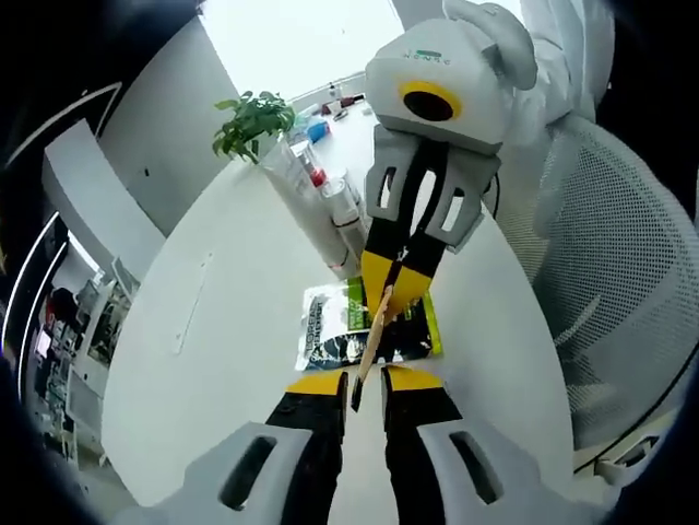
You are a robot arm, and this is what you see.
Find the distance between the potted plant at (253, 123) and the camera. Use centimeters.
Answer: 73.3
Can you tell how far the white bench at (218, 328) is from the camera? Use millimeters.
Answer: 332
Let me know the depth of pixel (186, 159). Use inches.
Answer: 82.0
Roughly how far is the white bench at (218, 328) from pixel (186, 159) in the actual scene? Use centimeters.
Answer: 289.7
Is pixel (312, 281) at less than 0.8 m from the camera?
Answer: Yes
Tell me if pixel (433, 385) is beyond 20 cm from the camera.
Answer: No
